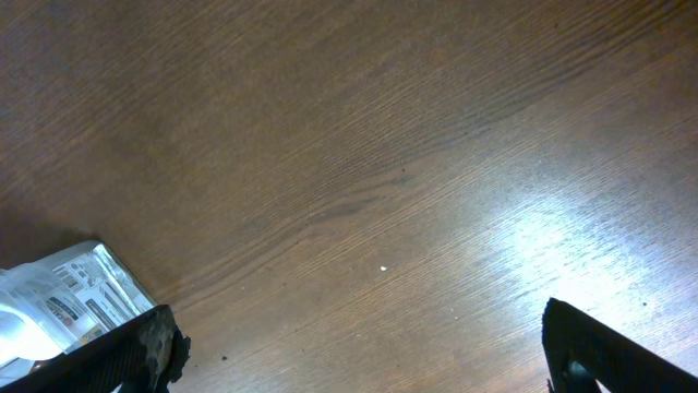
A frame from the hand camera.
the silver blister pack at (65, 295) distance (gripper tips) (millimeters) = 276
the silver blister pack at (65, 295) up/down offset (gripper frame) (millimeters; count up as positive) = -108
